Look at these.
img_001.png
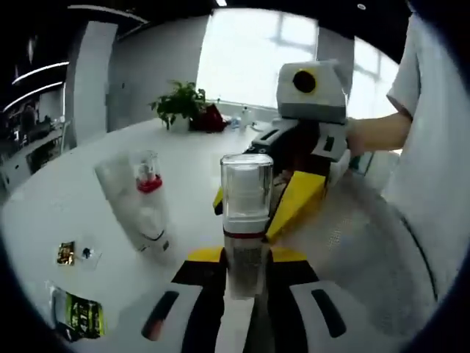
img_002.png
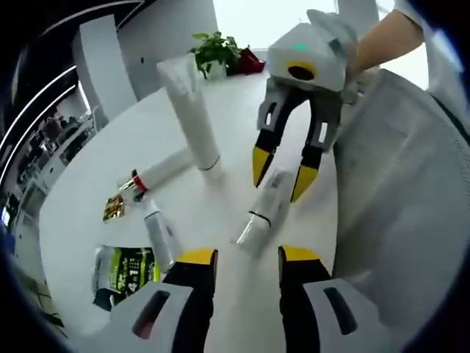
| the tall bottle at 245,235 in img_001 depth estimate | 8cm |
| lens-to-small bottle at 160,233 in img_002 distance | 17cm |
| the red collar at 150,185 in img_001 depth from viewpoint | 20cm |
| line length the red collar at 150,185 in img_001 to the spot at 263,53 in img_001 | 245cm |
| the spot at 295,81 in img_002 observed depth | 13cm |
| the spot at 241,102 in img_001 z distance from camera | 218cm |
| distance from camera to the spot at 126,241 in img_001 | 23cm |
